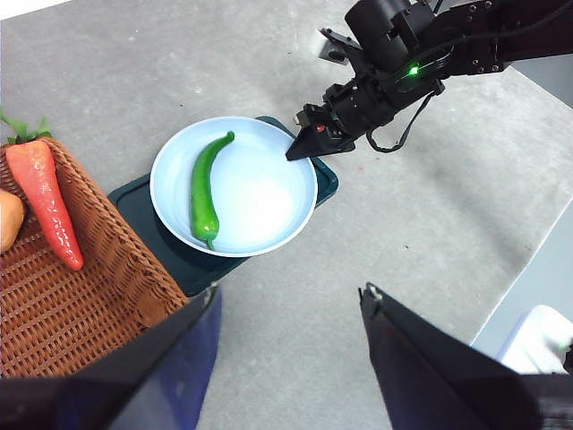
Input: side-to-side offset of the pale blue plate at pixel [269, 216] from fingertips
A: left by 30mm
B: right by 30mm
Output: A
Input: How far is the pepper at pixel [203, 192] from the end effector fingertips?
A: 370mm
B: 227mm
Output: A
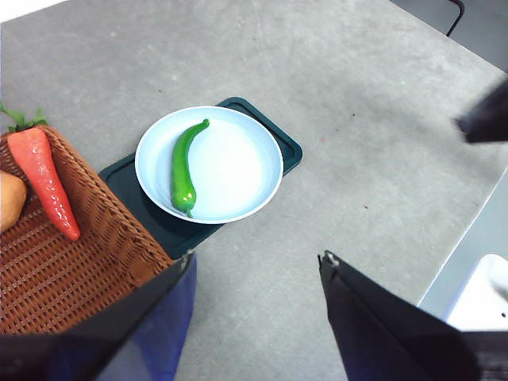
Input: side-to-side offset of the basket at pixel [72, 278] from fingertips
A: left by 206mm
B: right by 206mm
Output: A
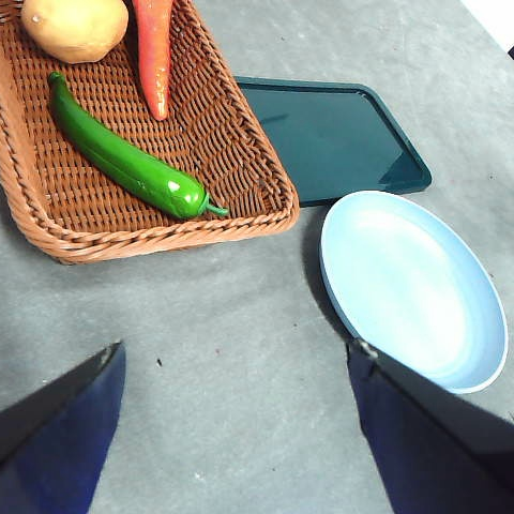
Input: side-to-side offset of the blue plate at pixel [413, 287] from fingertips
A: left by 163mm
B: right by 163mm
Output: B
